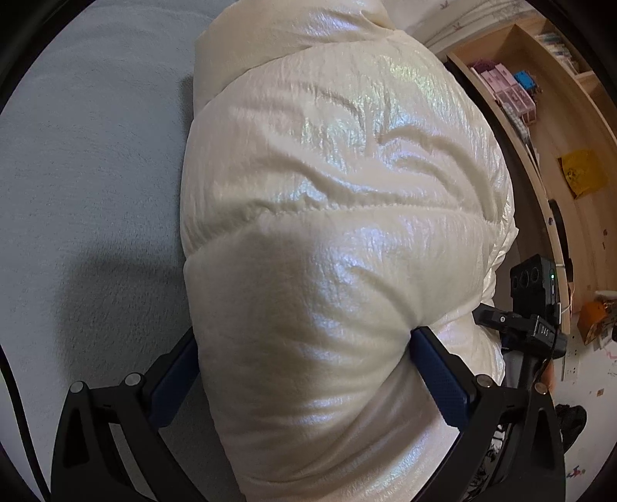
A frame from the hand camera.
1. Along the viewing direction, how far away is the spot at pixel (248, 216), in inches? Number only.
2.8
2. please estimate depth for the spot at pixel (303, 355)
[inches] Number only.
2.8
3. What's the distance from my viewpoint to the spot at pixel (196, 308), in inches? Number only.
3.4
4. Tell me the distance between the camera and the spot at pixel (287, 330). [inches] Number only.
2.8
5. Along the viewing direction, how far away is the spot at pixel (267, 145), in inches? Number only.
2.9
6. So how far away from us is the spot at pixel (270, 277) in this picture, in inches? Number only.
2.8
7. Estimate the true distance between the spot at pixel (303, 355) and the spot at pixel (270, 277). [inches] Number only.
1.1
